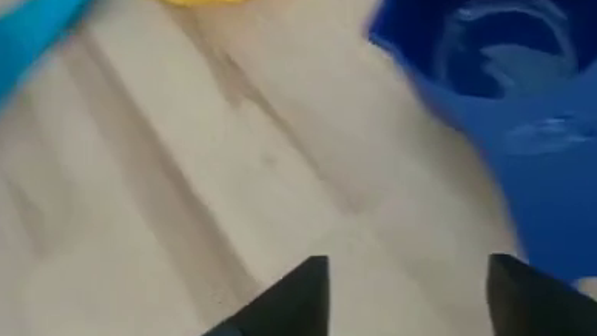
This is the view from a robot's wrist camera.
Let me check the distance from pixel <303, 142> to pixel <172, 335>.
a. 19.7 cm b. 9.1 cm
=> b
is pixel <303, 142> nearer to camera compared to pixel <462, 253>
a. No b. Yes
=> a
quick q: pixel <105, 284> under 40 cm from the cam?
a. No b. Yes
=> b
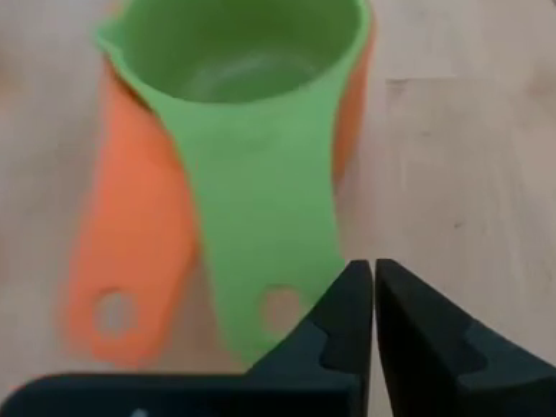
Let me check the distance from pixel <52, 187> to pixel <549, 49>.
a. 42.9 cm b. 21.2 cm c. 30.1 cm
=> b
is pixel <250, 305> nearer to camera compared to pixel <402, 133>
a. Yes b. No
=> a
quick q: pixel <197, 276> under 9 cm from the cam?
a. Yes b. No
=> b
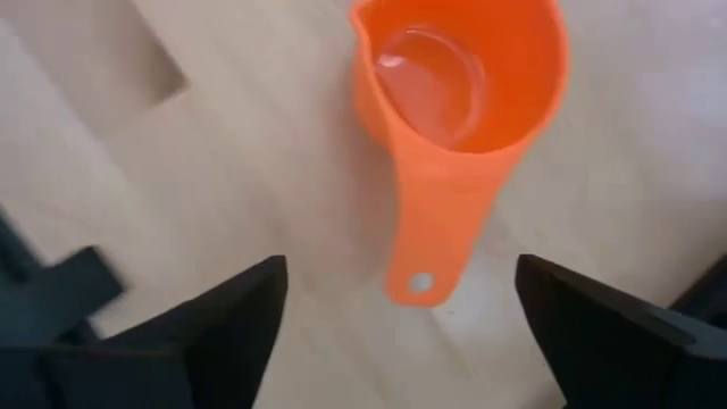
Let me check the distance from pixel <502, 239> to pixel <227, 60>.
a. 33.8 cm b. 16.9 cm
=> b
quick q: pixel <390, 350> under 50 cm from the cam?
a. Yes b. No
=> a
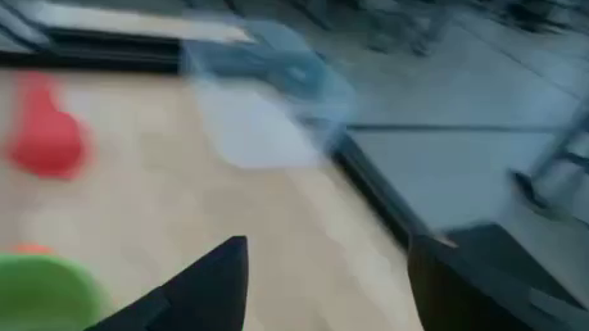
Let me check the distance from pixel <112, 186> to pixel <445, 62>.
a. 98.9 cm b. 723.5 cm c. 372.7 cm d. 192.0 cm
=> c
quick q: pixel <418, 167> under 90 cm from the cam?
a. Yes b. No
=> b
